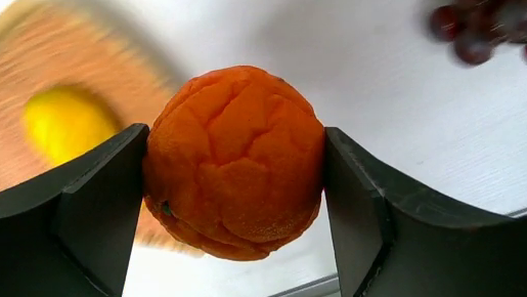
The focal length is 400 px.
Prompt: What would you say the width of the orange is?
(1) 2.1 inches
(2) 1.4 inches
Response: 1

Prompt: Looking at this photo, is the lemon or the orange farther from where the picture was taken?
(1) the lemon
(2) the orange
Response: 1

